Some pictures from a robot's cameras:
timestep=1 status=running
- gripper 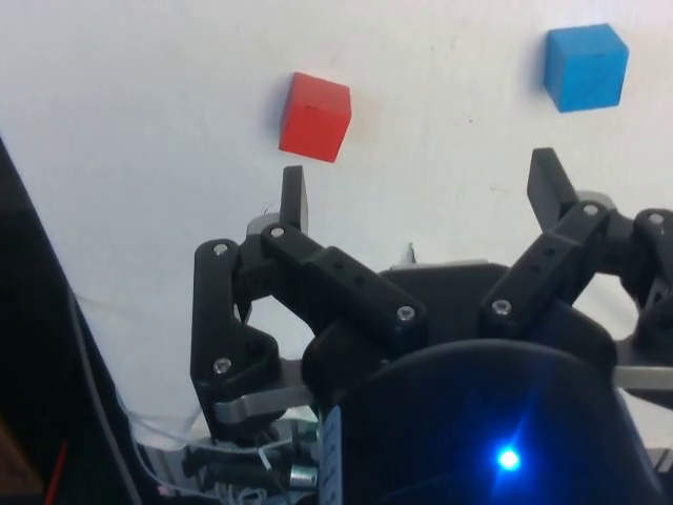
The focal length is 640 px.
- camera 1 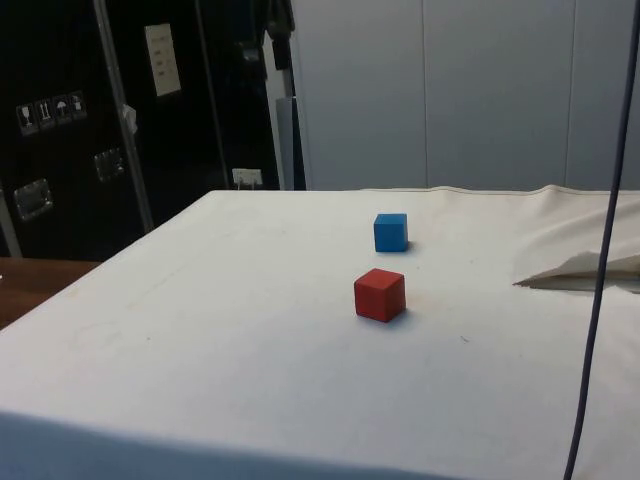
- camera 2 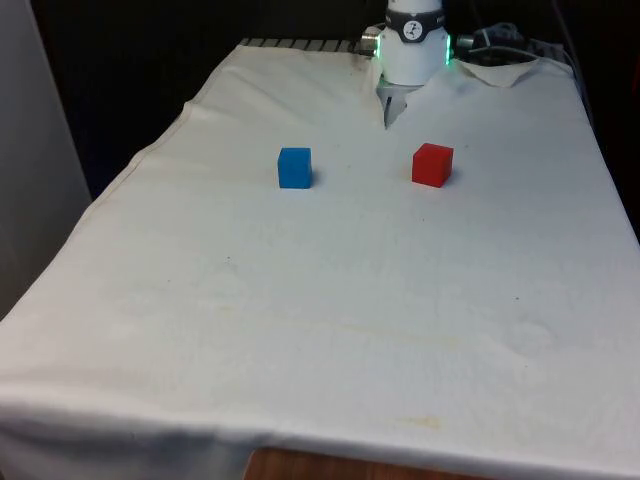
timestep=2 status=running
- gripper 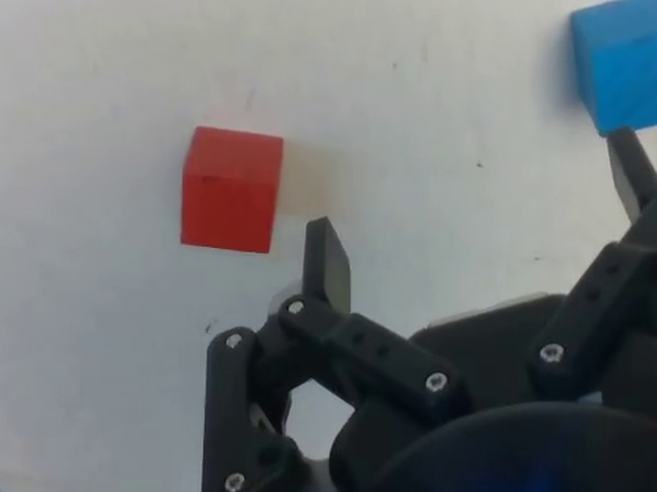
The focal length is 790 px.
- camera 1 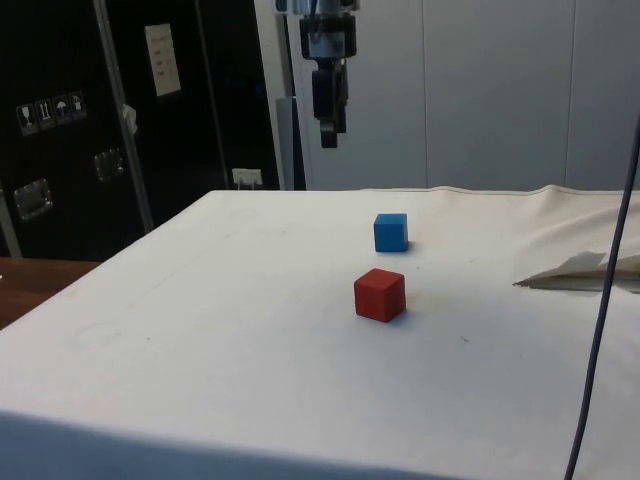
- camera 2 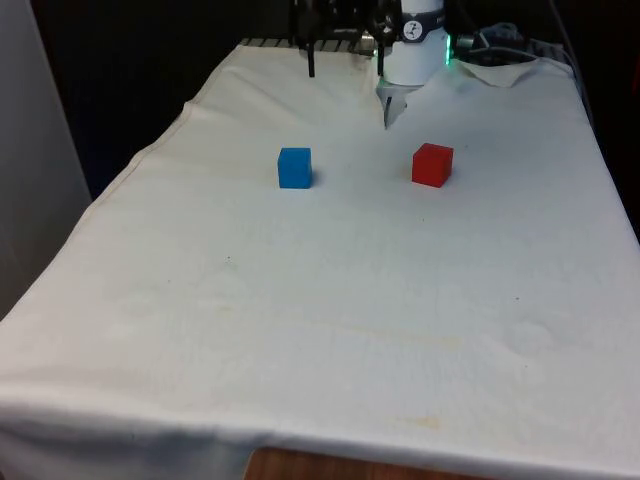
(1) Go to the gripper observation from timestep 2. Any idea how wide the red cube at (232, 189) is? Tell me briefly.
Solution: The red cube at (232, 189) measures 4.9cm across.
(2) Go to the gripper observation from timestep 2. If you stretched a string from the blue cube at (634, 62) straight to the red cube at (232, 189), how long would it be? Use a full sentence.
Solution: In the real scene, the blue cube at (634, 62) and the red cube at (232, 189) are separated by 21.1cm, point to point.
